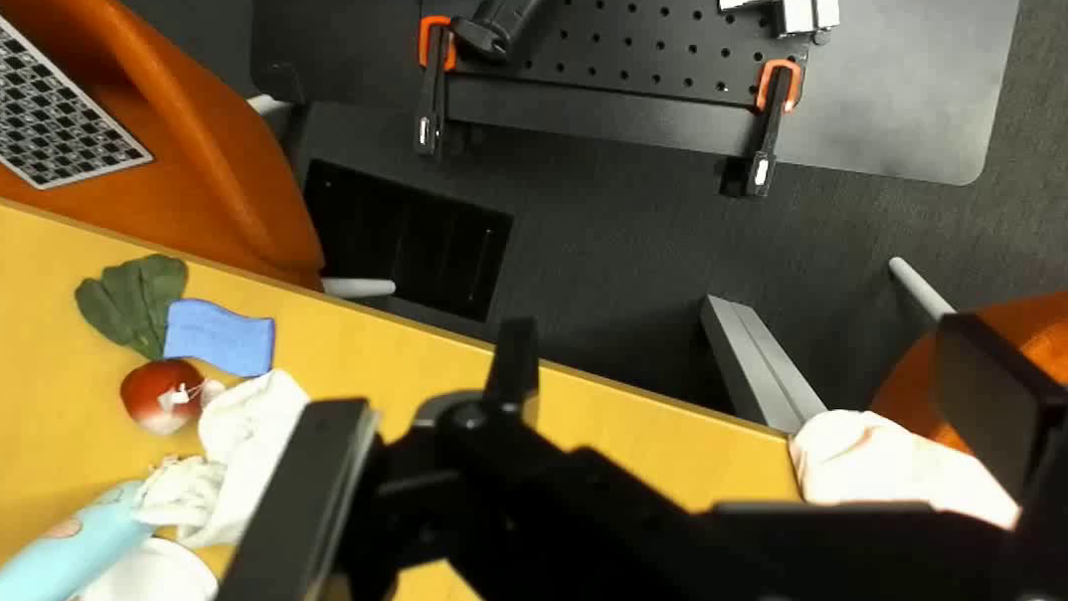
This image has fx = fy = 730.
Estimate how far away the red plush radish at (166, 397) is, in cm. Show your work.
Actual size ~ 7.5 cm
Edge pixels: (143, 365), (185, 423)
Size in pixels = sqrt((185 - 143)**2 + (423 - 365)**2) = 72 px
Distance from the camera = focal length * actual size / size in pixels = 730 * 7.5 / 72 = 76.0 cm
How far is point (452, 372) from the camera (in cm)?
80.5
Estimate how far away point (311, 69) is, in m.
0.792
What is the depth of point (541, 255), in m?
1.537
